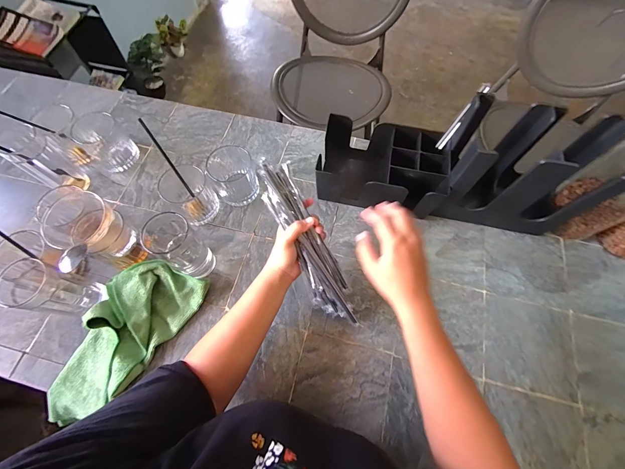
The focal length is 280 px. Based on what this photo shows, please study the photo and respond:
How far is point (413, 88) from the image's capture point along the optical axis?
7.559 feet

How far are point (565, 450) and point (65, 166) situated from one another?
1075 mm

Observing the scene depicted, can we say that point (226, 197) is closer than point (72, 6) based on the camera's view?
Yes

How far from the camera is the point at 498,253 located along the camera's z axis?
559 millimetres

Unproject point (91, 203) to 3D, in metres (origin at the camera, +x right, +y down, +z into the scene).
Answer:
(-0.381, -0.054, 0.488)

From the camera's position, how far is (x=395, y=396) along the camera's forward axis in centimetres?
45.4

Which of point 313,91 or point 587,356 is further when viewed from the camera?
point 313,91

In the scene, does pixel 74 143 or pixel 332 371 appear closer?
pixel 332 371

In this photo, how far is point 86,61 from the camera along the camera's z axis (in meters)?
1.640

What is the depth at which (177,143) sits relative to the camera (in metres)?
0.671

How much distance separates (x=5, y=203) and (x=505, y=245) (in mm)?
1053

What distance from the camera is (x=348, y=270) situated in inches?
21.10

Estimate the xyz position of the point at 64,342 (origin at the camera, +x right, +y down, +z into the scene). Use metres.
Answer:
(-0.427, 0.186, 0.487)

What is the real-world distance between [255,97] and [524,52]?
176.2 cm

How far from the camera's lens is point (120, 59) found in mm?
1813

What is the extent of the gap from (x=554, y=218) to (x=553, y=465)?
0.386 m

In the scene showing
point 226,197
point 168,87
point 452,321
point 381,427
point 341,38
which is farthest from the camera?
point 168,87

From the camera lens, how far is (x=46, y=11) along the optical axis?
1332mm

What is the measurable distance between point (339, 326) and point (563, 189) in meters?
0.501

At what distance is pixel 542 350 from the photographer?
488mm

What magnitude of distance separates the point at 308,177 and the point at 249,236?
0.185m

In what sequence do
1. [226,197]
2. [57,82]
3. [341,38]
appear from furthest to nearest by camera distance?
[341,38] > [57,82] > [226,197]

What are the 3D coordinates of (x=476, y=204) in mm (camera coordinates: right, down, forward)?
(342, -64, 593)
